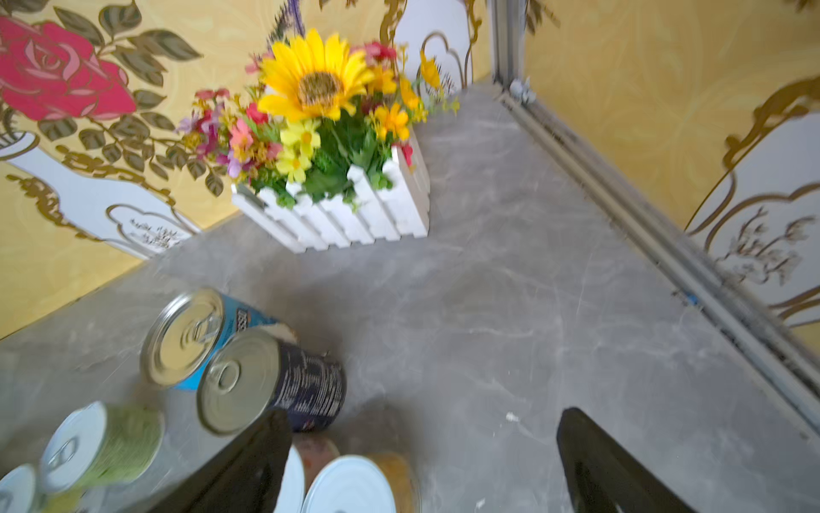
Measured left/right from the fingertips, the white basket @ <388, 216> sits 3.9 centimetres to the left.
The forward distance from the fingertips along the approach axis to the green-labelled white-lidded can @ <103, 446> is 12.0 centimetres.
Getting the TCP in line with the green-labelled white-lidded can @ <103, 446> takes 32.6 centimetres to the left and 20.5 centimetres down.
In the pointing direction, the distance still to close between the jaws and the white basket is 27.4 centimetres.
